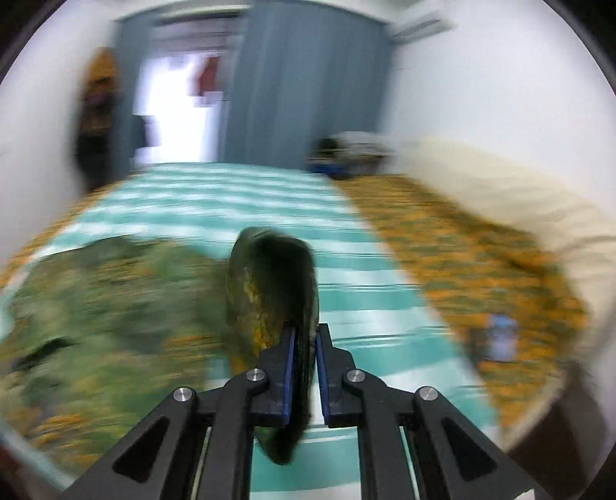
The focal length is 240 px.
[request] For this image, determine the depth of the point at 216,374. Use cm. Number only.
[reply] 30.9
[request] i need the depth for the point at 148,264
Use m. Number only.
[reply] 0.485
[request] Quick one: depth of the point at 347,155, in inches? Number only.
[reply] 88.7
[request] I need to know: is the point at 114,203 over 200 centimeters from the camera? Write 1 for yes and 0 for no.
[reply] 0
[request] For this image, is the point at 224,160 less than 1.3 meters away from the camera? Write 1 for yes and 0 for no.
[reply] 0
